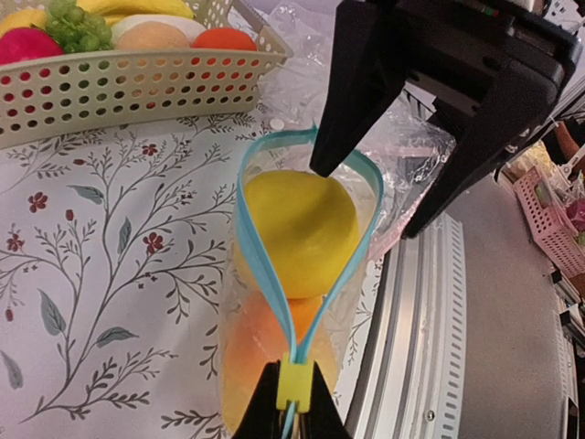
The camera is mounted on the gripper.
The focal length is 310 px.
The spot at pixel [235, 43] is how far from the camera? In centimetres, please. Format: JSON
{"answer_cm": 26.3}
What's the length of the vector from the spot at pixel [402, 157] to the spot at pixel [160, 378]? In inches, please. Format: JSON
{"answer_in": 14.9}
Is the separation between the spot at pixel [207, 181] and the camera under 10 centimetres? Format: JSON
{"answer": false}
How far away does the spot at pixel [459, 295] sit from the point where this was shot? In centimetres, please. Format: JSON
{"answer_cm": 32.6}
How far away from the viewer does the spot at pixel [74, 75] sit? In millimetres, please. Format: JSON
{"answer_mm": 168}
